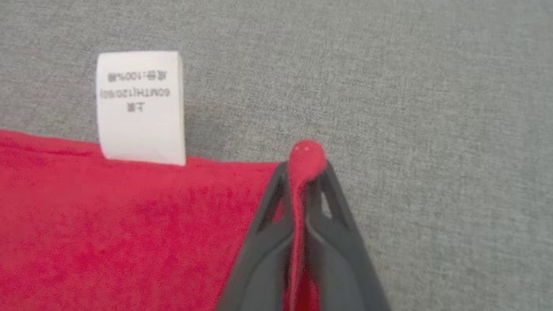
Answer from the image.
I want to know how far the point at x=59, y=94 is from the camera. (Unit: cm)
The point at x=59, y=94 sits about 17 centimeters away.
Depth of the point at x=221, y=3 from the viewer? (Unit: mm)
I'd estimate 181 millimeters.
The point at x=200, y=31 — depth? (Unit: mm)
174 millimeters.
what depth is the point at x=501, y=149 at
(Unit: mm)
It's about 129 millimeters away.
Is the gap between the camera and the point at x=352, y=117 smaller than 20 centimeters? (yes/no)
Yes.
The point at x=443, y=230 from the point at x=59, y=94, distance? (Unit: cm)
They're about 16 centimeters apart.
